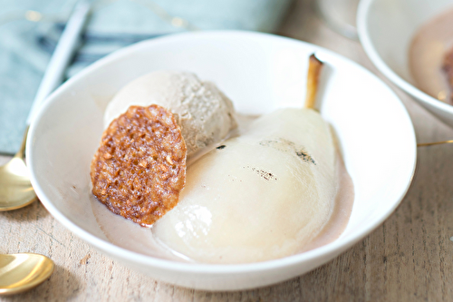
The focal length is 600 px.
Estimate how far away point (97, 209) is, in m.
0.24
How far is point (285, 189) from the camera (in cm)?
23.4
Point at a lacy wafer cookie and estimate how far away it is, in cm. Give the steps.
Pixel: (140, 164)
Edges: (130, 219), (151, 105)
Apparent size = sqrt((151 - 130)^2 + (219 - 105)^2) = 116 px
Real size ≈ 4.7 cm
Depth = focal length * real size / apparent size = 600 * 4.7 / 116 = 24.3 cm
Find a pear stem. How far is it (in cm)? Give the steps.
Pixel: (313, 81)
Edges: (310, 108), (313, 53)
Apparent size = sqrt((313 - 310)^2 + (108 - 53)^2) = 55 px
Real size ≈ 2.6 cm
Depth = focal length * real size / apparent size = 600 * 2.6 / 55 = 28.4 cm
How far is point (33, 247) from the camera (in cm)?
24.7
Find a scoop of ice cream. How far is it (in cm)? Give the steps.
Pixel: (182, 102)
Edges: (121, 89), (236, 121)
Apparent size = sqrt((236 - 121)^2 + (121 - 89)^2) = 119 px
Real size ≈ 5.2 cm
Depth = focal length * real size / apparent size = 600 * 5.2 / 119 = 26.2 cm
